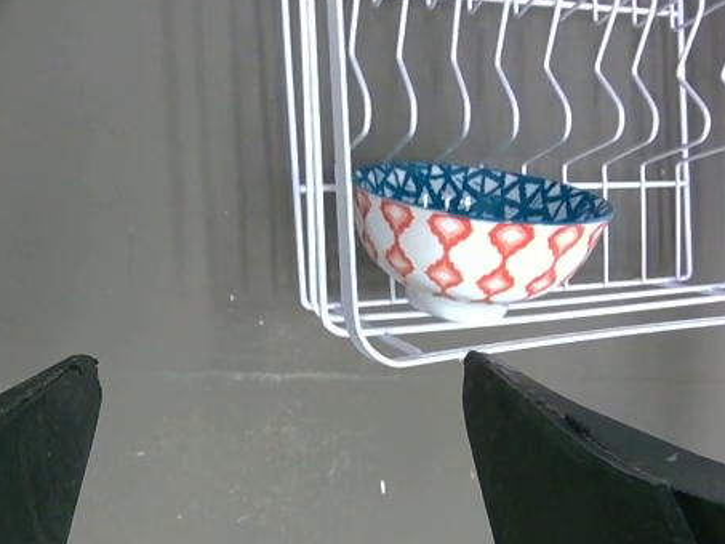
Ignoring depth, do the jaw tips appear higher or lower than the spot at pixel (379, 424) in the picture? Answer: higher
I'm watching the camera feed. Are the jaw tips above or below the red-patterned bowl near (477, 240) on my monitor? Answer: below
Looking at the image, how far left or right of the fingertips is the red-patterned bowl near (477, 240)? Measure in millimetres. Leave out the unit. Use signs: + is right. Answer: 76
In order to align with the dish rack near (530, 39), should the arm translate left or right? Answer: right
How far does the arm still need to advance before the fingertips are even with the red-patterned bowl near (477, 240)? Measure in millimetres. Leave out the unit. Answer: 87
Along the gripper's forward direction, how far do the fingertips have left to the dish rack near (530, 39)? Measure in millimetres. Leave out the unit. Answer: 288
